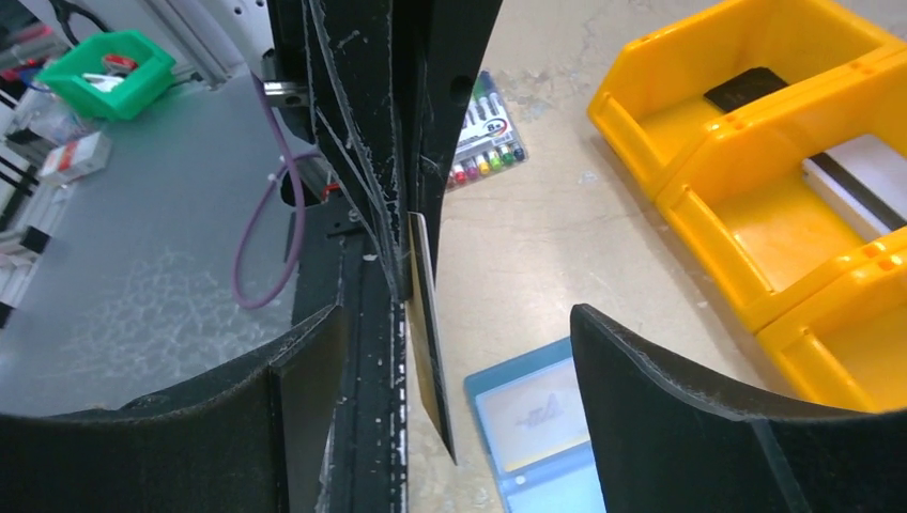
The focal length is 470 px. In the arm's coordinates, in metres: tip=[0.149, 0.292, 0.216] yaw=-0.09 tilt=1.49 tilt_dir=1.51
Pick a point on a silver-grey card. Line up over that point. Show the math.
Silver-grey card: at (869, 176)
Spot straight below the gripper: (544, 447)
Offset right in the picture ≈ 0.249 m
Offset up in the picture ≈ 0.164 m
Picture right, in the arm's axes = (cos(yaw), sin(yaw)) = (cos(-0.09), sin(-0.09)) = (0.996, -0.090)
Picture up, in the arm's axes = (-sin(yaw), cos(yaw)) = (0.090, 0.996)
Move = offset right × picture right + offset up × picture up = 0.249 × (0.996, -0.090) + 0.164 × (0.090, 0.996) = (0.263, 0.141) m
New position = tip + move = (0.149, 0.292) + (0.263, 0.141) = (0.412, 0.433) m
Length of the move = √(0.263² + 0.141²) = 0.298 m
Lined up to begin with (within 0.02 m)? 0.298 ≥ 0.02, so no
